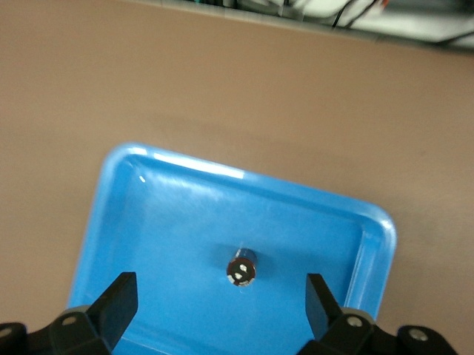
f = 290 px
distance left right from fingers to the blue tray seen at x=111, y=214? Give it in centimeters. 14.2 centimeters left.
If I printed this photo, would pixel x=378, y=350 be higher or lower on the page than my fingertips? Lower.
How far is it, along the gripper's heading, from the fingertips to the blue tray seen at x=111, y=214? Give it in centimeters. 17.7 centimeters.
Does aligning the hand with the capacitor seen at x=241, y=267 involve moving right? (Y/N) Y.
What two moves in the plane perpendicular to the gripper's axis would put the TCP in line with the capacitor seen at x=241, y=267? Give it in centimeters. 1.3 centimeters right, then 3.3 centimeters down.
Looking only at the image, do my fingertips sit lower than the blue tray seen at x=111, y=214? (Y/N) Y.
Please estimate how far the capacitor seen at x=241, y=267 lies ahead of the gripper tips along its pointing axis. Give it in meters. 0.115 meters.
